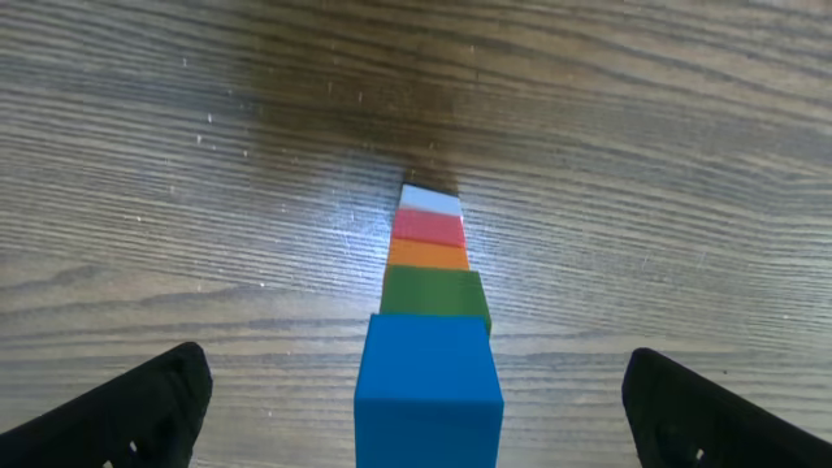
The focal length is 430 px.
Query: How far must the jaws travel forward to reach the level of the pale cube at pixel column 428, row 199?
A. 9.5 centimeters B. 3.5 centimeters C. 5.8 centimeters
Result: A
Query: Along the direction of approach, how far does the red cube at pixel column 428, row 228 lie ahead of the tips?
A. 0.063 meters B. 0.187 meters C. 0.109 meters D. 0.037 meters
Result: A
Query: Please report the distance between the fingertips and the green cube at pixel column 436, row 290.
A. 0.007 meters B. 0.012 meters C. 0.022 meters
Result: C
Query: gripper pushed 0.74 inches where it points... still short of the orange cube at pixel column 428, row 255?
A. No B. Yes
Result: B
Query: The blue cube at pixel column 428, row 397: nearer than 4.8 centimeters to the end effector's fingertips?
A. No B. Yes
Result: B
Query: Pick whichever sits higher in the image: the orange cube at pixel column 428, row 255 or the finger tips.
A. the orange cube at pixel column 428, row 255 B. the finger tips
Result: A
